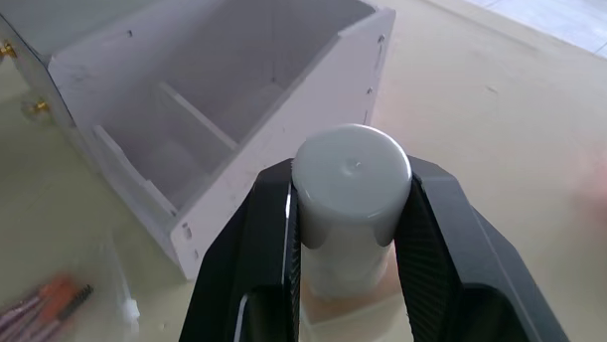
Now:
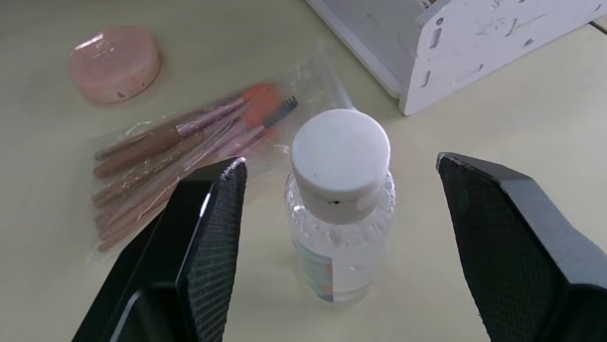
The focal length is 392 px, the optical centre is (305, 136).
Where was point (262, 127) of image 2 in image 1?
[57, 322]
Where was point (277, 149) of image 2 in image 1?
[74, 339]
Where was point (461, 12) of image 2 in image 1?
[202, 214]
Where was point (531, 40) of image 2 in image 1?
hidden
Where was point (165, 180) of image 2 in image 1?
out of view
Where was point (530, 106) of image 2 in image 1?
hidden
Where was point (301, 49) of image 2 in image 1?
[101, 228]
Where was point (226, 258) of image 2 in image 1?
on the gripper
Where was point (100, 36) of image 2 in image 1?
out of view
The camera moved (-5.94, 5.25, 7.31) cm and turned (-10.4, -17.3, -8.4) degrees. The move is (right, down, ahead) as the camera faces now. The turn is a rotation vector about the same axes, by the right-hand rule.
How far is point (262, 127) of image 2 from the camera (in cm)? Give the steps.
Match in image 1: (57, 322)
Lens distortion: small
With the camera's turn undone = (57, 322) rotated by (10.4, 17.3, 8.4) degrees = (193, 200)
Disparity in y = 200 - 127 = 73 px
Pixels from centre = 200 - 136 = 64 px
Depth = (focal length * move down - pixels from centre * move ahead) / disparity = (392 * 5.25 - 64 * 7.31) / 73 = (2058 - 467.84) / 73 = 1590.16 / 73 = 21.8 cm
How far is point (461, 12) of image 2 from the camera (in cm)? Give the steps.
Match in image 1: (202, 214)
Lens distortion: small
With the camera's turn undone = (202, 214) rotated by (10.4, 17.3, 8.4) degrees = (319, 134)
Disparity in x = 319 - 461 = -142 px
Pixels from centre = 319 - 305 = 14 px
Depth = (focal length * move right - pixels from centre * move ahead) / disparity = (392 * (-5.94) - 14 * 7.31) / (-142) = (-2328.48 - 102.34) / (-142) = -2430.82 / (-142) = 17.1 cm
